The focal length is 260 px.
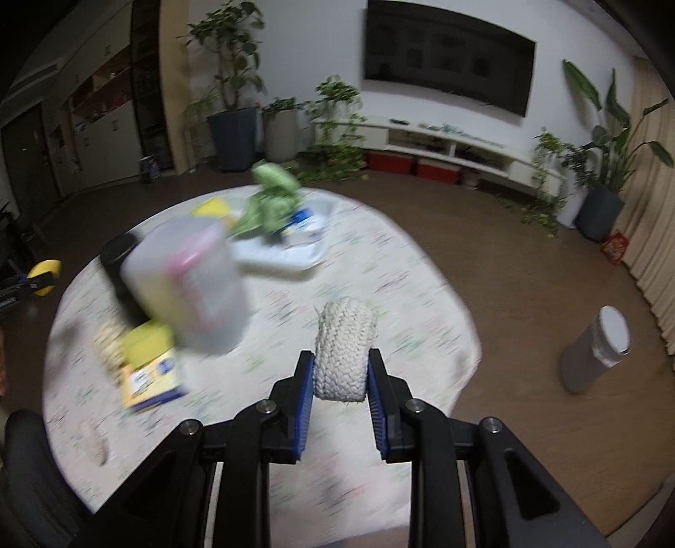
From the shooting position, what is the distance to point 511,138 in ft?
4.833

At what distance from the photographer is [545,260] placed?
1173mm

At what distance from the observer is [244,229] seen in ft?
1.277

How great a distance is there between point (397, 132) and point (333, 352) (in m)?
2.065

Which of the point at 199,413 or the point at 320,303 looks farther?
the point at 320,303

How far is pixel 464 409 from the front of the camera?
0.660 metres

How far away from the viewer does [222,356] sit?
0.260 meters

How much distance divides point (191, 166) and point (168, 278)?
8.190ft

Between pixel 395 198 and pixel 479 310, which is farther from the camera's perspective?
pixel 395 198

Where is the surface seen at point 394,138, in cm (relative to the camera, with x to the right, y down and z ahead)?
(43.4, -119.9, 170.9)

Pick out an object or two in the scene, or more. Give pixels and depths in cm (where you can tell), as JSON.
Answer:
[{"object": "yellow tissue pack", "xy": [152, 380], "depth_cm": 20.4}, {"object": "cream rope ball", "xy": [108, 344]}, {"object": "yellow sponge block", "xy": [148, 346], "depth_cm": 21.2}, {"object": "grey bin", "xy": [595, 350]}, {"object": "white knitted roll", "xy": [344, 350], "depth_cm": 10.1}]

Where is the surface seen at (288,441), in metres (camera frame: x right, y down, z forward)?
(-0.014, 0.043, 0.065)

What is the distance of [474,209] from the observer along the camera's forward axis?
1.503 m

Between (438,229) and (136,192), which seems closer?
(438,229)

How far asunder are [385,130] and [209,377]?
5.905 feet

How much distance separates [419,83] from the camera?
137.8 cm

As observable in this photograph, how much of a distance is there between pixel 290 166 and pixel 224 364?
1.805 meters

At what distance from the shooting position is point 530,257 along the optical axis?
1180 millimetres
